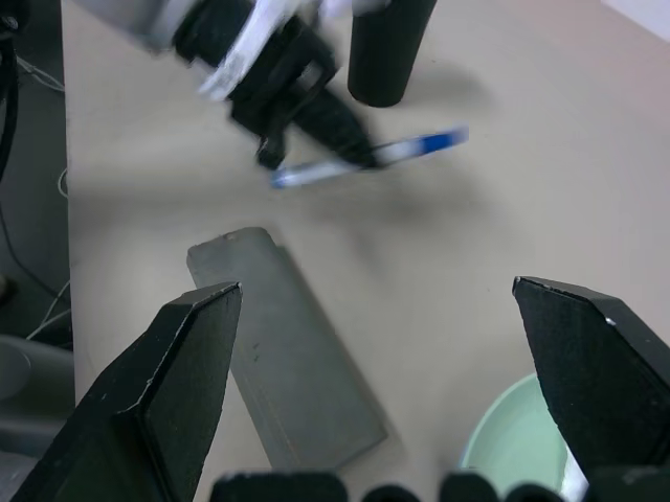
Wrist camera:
Let me know the depth of the marker at column 407, row 147.
25.3 centimetres
is point column 455, row 212 further away than 48 centimetres from cam
No
what's the real distance the marker at column 407, row 147 to point column 455, row 212
9.1 centimetres
